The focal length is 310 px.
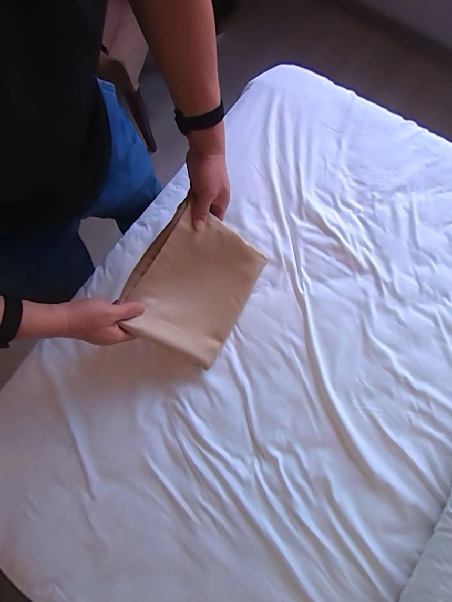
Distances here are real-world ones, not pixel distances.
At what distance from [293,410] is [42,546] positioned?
55.7 cm

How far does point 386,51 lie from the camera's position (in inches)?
59.06

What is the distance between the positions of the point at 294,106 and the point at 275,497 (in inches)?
34.85

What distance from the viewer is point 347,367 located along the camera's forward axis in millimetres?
655

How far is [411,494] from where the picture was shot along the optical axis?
595 mm

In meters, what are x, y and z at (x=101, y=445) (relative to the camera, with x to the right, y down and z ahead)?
(-0.252, 0.291, 0.624)

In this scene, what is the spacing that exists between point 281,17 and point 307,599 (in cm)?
220.4

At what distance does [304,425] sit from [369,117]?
29.38 inches

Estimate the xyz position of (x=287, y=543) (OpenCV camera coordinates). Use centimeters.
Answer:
(11.7, 46.1, 58.7)

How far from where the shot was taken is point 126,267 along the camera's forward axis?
0.694 metres

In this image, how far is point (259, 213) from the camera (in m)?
0.721

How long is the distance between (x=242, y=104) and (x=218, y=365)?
64.7 centimetres

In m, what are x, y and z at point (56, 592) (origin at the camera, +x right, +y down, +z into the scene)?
(-0.321, 0.553, 0.586)

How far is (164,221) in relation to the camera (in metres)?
0.712

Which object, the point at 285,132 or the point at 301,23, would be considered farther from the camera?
the point at 301,23

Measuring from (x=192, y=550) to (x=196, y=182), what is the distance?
0.682 m

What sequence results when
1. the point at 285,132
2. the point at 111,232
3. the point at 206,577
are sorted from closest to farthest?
the point at 206,577 < the point at 285,132 < the point at 111,232

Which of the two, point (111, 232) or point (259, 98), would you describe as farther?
point (111, 232)

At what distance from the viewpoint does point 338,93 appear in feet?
2.604

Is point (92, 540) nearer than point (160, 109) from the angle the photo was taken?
Yes

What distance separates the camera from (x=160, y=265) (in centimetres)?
54.7

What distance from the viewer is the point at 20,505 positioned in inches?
24.23

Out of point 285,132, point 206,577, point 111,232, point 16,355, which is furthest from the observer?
point 16,355
